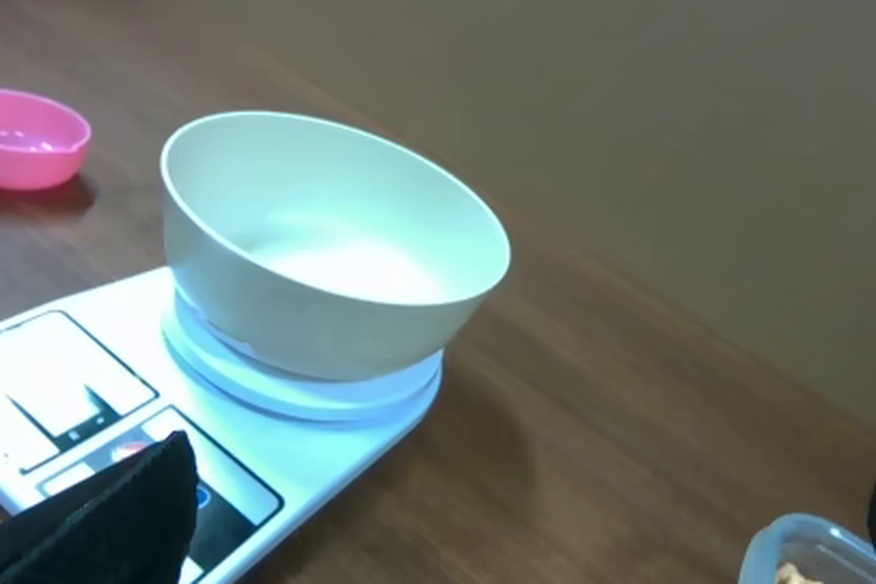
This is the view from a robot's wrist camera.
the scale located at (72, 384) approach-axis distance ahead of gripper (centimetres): 15
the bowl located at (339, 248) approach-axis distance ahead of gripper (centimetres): 28
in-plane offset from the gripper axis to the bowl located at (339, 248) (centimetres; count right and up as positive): [-11, -11]
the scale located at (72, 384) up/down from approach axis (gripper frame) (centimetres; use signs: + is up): -10
